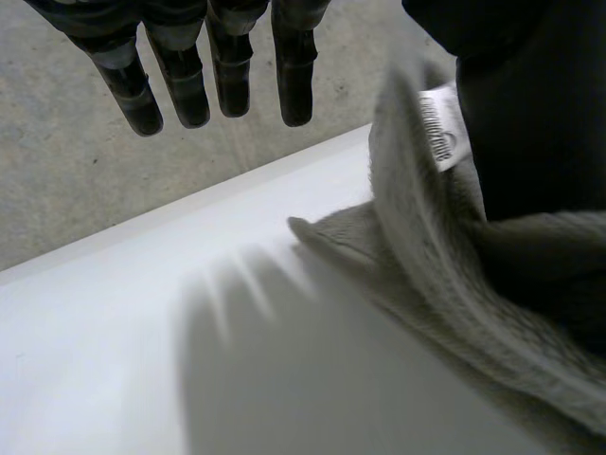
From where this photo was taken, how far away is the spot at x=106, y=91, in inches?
21.0 in
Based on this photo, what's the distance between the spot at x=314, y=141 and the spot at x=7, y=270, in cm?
51.3 cm
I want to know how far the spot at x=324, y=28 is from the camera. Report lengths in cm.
62.5 cm
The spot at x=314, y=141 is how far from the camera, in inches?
26.1 in
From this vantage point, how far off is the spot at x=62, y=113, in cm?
52.2 cm
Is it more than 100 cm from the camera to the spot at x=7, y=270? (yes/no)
No
